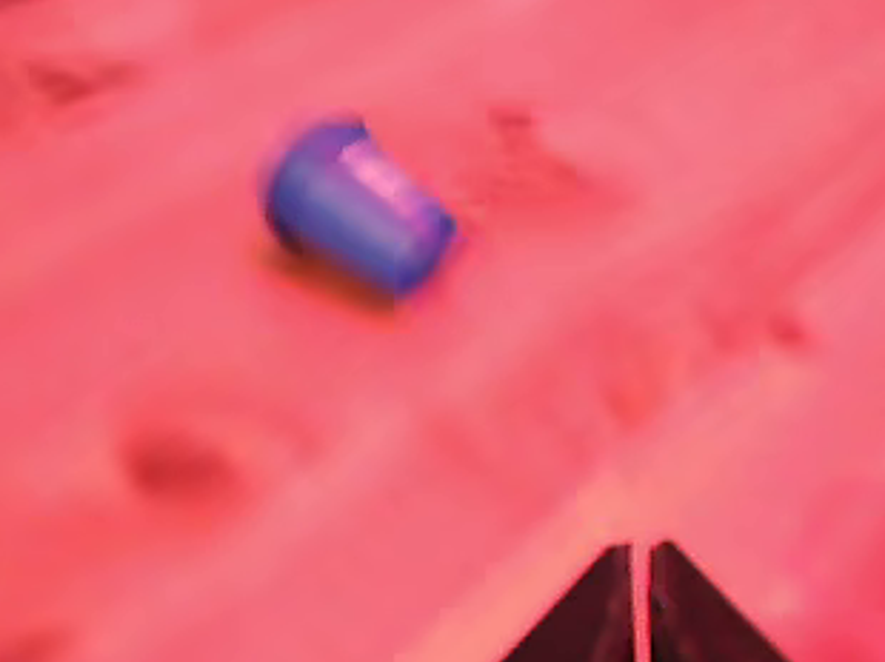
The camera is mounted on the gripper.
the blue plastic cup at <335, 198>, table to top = 3 centimetres
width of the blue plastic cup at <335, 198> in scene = 3 centimetres
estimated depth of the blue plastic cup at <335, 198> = 31 centimetres
